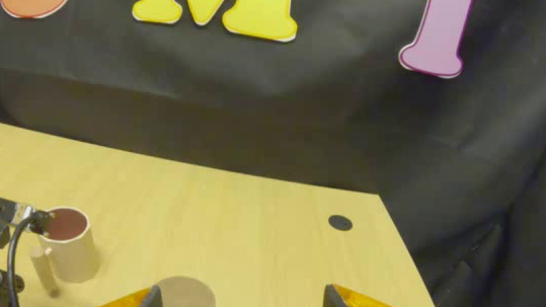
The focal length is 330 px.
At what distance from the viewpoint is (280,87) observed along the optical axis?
2.270 ft

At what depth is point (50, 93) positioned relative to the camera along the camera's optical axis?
0.67 m

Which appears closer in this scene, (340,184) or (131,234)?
(131,234)

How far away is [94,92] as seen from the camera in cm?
68.2

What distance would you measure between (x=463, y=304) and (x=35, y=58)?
144.3 cm

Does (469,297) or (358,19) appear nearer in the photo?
(358,19)

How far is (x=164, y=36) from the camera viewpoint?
0.66m

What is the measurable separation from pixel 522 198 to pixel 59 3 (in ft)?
4.30

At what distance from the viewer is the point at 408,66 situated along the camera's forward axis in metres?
0.64

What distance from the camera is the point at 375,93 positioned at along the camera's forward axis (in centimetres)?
68.0

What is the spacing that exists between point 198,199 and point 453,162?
614 millimetres

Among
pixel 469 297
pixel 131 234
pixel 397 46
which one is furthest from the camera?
pixel 469 297

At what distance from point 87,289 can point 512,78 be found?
3.166 feet

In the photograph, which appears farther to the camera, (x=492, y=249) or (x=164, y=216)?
(x=492, y=249)

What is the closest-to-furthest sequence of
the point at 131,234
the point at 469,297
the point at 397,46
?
the point at 131,234
the point at 397,46
the point at 469,297

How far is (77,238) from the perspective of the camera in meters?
0.35

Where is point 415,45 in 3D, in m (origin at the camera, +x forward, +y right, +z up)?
(0.614, 0.307, 0.258)

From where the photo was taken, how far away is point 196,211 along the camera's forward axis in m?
0.61

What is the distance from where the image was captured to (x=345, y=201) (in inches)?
29.35

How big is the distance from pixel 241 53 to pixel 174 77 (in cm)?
16.5

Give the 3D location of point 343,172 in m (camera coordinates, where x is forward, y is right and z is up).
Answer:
(0.778, 0.172, -0.053)

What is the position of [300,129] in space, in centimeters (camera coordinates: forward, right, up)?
(73.6, 6.2, 6.2)

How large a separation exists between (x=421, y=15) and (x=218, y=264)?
0.67 meters
